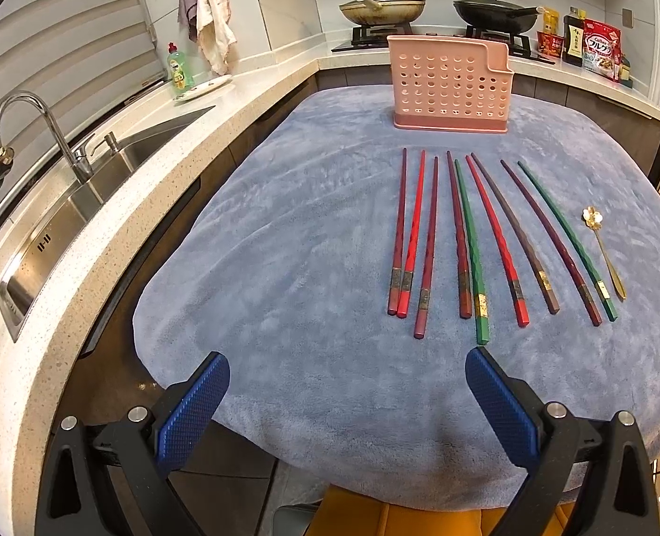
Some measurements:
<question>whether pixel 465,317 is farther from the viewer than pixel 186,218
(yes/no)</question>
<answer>no</answer>
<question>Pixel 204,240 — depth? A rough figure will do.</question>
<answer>30 centimeters</answer>
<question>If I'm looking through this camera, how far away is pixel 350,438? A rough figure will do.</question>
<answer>16 centimeters</answer>
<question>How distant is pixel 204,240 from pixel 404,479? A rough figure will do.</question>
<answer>29 centimeters</answer>
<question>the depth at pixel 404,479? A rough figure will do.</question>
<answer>14 centimeters</answer>
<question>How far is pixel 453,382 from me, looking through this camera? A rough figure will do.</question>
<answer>17 centimeters</answer>
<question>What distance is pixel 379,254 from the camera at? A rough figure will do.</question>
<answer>25 centimeters</answer>
